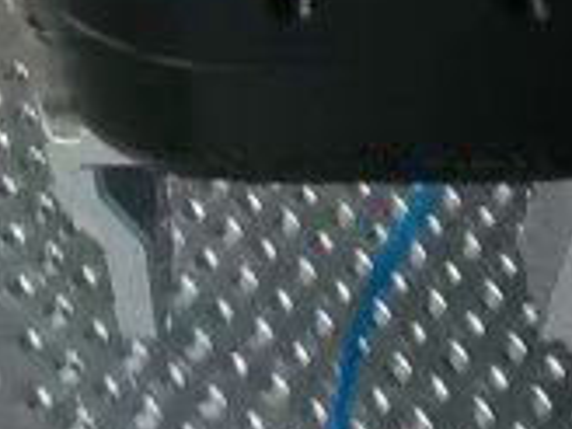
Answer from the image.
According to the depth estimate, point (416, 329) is 13.6 inches from the camera.
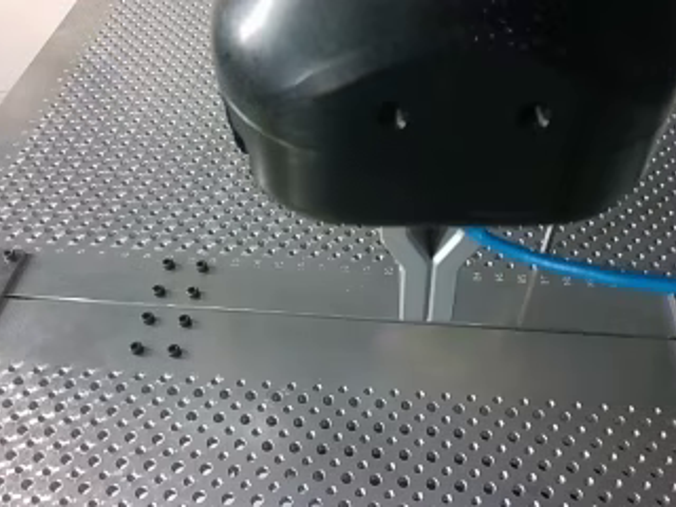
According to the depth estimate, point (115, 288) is 22.5 inches from the camera.
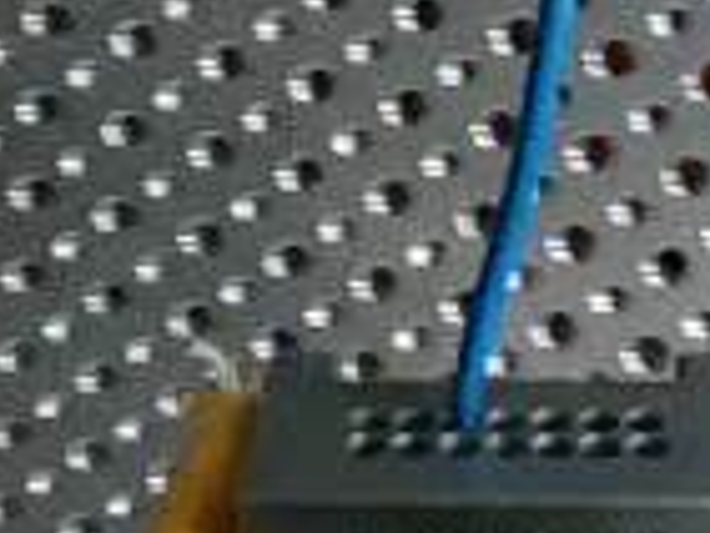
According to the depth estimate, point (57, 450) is 14.3 inches from the camera.
